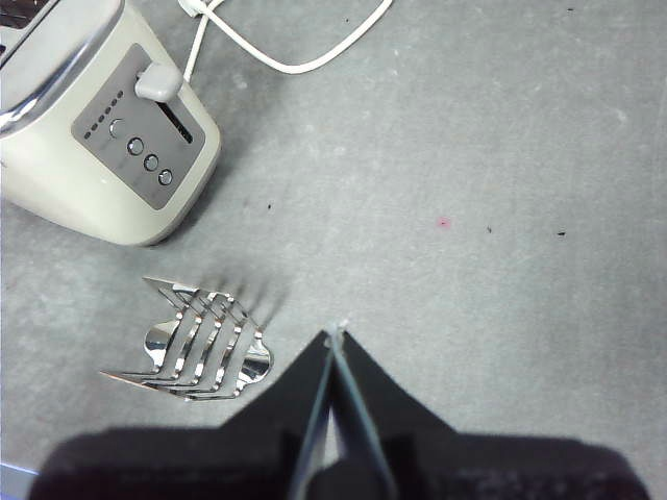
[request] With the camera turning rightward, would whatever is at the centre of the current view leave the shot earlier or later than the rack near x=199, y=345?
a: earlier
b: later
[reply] b
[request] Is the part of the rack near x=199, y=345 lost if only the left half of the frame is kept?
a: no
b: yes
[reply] a
